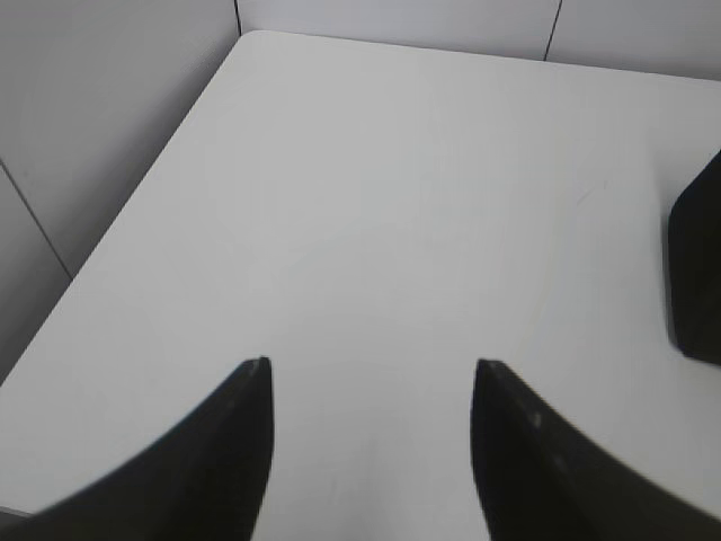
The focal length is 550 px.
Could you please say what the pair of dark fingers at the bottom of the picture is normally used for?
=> Grasping and holding objects
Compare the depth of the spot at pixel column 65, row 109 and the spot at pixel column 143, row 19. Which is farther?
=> The spot at pixel column 143, row 19.
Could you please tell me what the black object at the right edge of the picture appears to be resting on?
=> The black object appears to be resting on a white, flat surface.
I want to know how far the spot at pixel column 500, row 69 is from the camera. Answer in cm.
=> 63.9cm.
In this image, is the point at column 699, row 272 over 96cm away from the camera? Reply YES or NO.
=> NO.
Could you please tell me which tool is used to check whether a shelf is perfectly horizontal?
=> A spirit level
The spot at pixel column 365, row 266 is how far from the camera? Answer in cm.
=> 44.1cm.
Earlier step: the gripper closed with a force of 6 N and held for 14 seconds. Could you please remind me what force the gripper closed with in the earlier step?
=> 6 N
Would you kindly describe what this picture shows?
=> The picture shows a mostly empty white surface with grey panels behind it, a partly visible black object at the right edge, and two dark gripper fingers at the bottom.
